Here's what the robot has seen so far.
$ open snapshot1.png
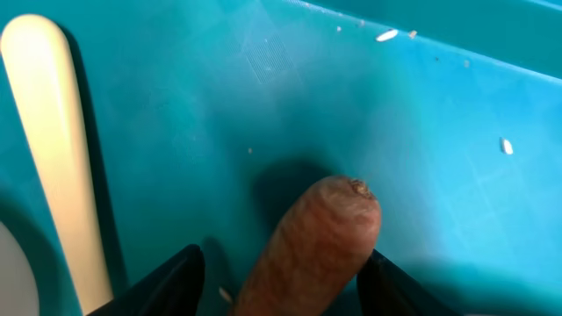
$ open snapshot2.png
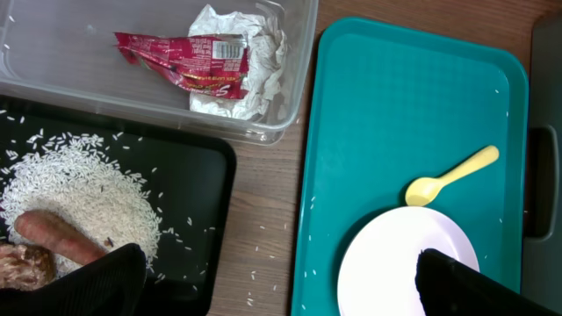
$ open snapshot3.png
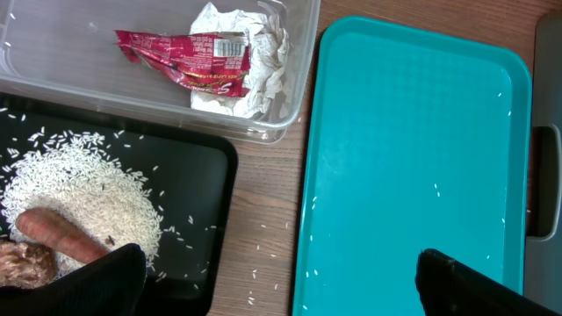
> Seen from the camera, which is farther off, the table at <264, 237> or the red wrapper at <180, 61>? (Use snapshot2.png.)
The table
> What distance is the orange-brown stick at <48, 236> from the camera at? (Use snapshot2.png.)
10.8 inches
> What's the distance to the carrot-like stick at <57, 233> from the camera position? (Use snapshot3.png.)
10.8 inches
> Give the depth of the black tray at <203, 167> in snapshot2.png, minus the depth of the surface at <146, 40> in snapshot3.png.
1.9 inches
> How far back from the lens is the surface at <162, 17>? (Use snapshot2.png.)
12.6 inches
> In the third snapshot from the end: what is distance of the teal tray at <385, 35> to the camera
3.6 inches
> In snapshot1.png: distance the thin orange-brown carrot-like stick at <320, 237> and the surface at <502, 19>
3.2 inches
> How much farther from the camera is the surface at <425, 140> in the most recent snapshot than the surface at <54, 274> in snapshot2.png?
3.4 inches
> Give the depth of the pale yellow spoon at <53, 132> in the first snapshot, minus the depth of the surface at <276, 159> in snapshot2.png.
-9.7 inches
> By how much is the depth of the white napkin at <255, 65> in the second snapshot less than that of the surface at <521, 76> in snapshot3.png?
3.9 inches
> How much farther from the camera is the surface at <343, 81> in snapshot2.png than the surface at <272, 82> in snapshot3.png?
2.5 inches
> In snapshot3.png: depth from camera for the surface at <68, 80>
11.8 inches
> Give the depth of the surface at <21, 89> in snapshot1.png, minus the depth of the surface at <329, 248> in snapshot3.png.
-9.8 inches
